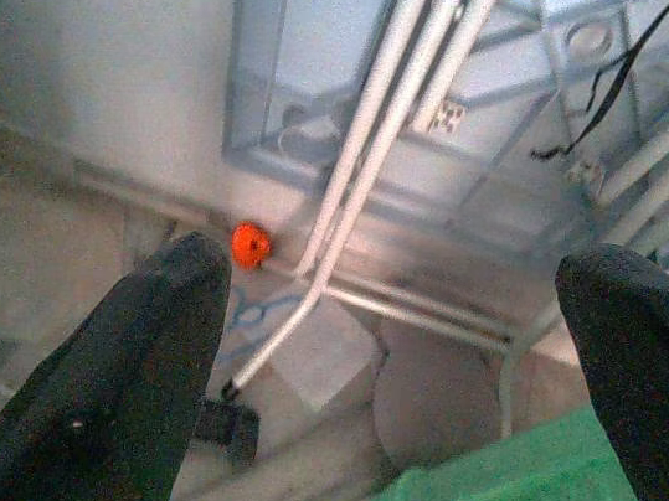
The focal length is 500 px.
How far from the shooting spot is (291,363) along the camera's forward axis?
3.117ft

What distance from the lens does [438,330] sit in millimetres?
862

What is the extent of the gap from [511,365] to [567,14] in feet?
1.98

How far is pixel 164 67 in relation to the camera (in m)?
0.85

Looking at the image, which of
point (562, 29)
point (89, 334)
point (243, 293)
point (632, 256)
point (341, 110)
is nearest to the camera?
point (89, 334)

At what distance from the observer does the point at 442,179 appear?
0.79 m

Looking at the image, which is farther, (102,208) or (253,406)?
(102,208)

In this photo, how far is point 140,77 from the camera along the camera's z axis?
87.0 cm

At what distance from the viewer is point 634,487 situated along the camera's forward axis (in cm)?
7.8

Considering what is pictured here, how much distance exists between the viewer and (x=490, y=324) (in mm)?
908

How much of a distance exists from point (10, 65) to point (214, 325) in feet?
3.48

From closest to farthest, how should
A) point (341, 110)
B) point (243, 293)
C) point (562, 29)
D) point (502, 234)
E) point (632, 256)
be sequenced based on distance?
point (632, 256)
point (562, 29)
point (341, 110)
point (502, 234)
point (243, 293)

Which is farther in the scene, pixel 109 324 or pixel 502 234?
pixel 502 234

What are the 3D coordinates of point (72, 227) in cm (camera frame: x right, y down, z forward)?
(-51.9, -4.6, 101.3)

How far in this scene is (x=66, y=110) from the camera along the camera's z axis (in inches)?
38.00

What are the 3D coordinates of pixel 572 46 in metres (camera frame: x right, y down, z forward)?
(0.268, -0.229, 0.546)

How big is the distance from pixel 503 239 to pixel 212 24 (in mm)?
591

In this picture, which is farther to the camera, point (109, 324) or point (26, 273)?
point (26, 273)

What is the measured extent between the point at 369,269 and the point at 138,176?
516 mm

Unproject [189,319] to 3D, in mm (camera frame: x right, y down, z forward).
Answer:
(-22, 11, 79)

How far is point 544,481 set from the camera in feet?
1.65

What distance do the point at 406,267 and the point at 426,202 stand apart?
217 millimetres

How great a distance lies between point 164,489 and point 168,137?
95.3cm
